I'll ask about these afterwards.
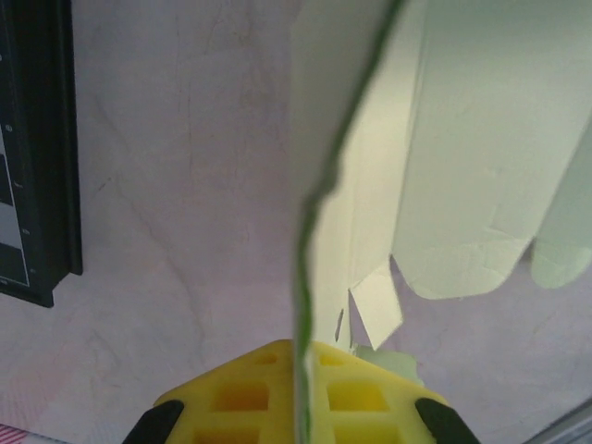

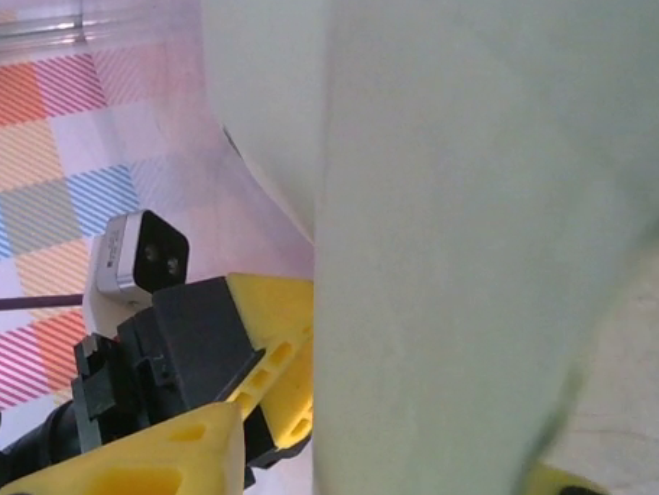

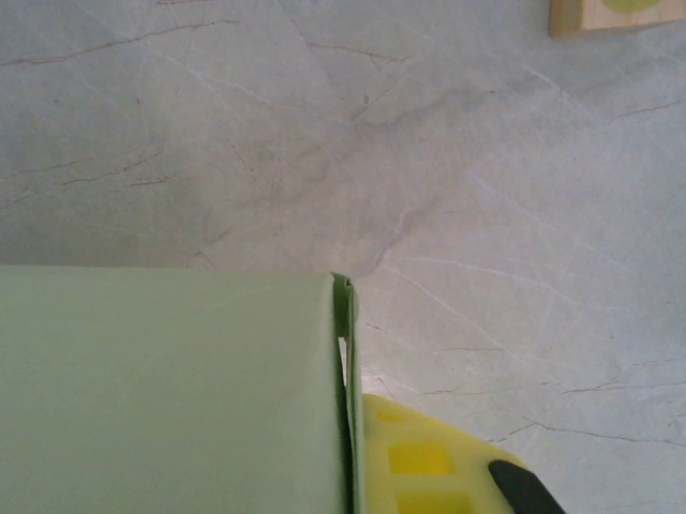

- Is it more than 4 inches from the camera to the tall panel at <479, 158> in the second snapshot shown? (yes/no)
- yes
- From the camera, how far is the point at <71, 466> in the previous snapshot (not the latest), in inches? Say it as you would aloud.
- three inches
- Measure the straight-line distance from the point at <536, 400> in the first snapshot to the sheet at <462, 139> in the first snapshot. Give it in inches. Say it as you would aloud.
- eleven inches
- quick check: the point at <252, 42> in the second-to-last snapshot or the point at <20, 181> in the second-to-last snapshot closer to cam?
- the point at <252, 42> in the second-to-last snapshot
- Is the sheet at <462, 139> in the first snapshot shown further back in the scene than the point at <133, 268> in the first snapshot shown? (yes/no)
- no
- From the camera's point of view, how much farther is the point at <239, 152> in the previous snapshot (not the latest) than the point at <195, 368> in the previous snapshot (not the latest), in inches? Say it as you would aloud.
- five inches
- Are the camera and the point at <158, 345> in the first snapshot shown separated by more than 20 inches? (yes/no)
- no
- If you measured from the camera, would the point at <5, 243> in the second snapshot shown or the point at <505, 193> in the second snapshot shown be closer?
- the point at <505, 193> in the second snapshot shown
